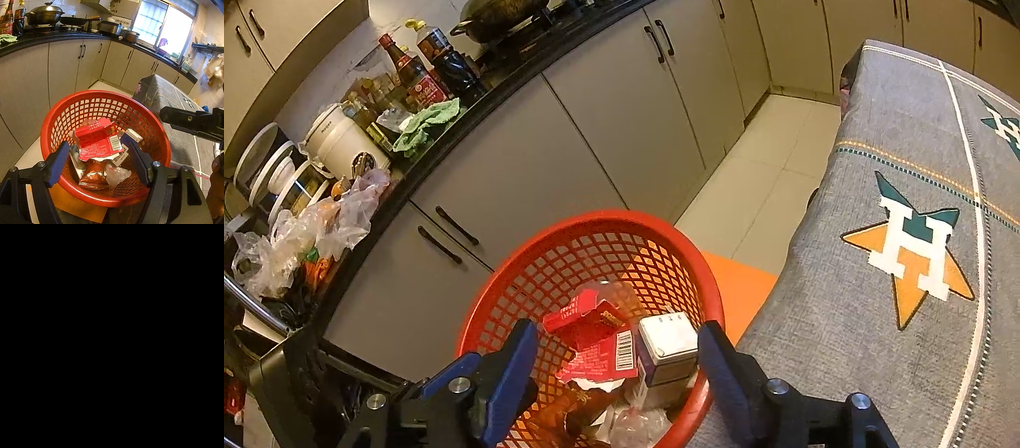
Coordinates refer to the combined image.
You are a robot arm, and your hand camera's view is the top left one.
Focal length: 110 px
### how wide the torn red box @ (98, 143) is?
That'd be about 7.8cm.

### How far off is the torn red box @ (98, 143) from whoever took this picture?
Roughly 20.9cm.

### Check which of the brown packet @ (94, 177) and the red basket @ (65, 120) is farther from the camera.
the red basket

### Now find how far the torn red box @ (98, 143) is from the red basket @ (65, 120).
Around 7.8cm.

